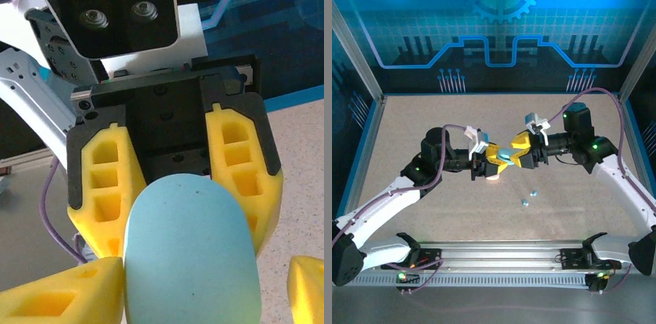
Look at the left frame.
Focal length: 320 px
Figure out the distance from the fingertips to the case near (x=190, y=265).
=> approx. 1.1 centimetres
